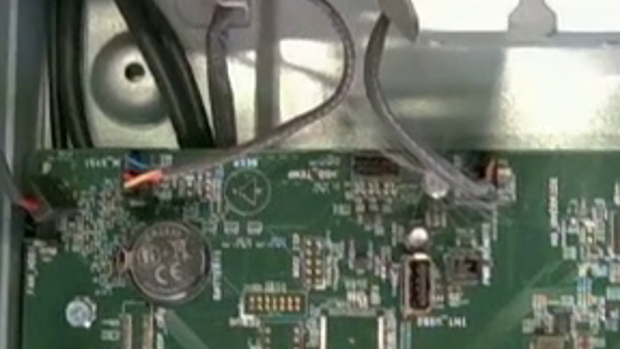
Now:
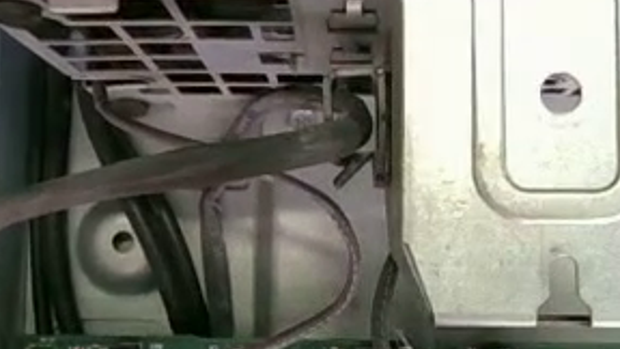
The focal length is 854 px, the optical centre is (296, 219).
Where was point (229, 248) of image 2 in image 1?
[232, 78]
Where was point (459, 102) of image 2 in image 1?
out of view
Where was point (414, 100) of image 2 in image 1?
out of view
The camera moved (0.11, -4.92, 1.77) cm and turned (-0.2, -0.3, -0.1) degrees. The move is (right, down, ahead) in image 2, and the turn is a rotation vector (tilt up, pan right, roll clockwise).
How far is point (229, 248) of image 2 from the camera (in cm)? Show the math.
Match in image 1: (232, 78)
Lens distortion: small
With the camera's turn undone = (232, 78) rotated by (0.2, 0.3, 0.1) degrees = (237, 75)
Shift in y = 75 − 248 = -173 px
Pixels from centre = 75 − 219 = -144 px
Depth = (focal length × move down − pixels from centre × move ahead) ÷ shift = (854 × (-4.92) − (-144) × 1.77) ÷ (-173) = (-4201.68 − (-254.88)) ÷ (-173) = -3946.8 ÷ (-173) = 22.8 cm
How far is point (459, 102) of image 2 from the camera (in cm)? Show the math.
Match in image 1: out of view, so can't triangulate
Depth by eye ≈ 13.1 cm
